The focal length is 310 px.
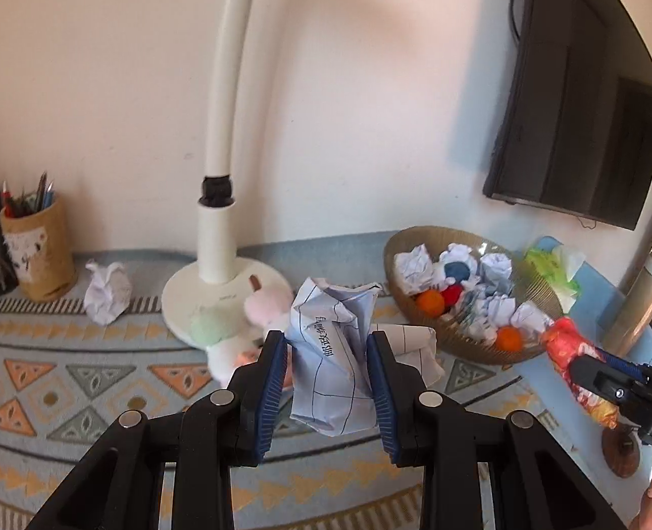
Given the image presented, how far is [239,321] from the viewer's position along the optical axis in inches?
11.36

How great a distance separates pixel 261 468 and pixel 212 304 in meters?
0.188

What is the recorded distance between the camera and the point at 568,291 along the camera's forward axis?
436 millimetres

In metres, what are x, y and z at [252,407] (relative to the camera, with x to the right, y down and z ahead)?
(-0.018, 0.036, 0.072)

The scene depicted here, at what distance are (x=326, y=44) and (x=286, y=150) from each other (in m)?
0.149

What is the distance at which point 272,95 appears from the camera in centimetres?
33.2

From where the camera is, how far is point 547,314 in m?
0.349

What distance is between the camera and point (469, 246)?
0.466 m

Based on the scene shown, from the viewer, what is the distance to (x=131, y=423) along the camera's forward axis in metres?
0.061

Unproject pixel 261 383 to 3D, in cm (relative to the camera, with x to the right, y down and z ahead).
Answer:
(-1.7, 3.2, 7.9)

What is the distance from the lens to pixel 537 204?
0.425 metres

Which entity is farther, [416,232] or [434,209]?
[434,209]

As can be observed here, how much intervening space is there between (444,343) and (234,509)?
9.81 inches

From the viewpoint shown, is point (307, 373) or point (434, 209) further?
point (434, 209)

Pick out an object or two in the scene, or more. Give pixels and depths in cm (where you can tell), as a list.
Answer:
- red bag [565, 341]
- pencil cup [42, 255]
- patterned mat [55, 386]
- bronze ribbed bowl [530, 276]: 41.1 cm
- white desk lamp [222, 204]: 31.8 cm

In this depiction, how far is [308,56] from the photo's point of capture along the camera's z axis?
31.5 cm

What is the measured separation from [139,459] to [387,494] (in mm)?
224

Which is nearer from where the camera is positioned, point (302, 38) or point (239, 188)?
point (302, 38)
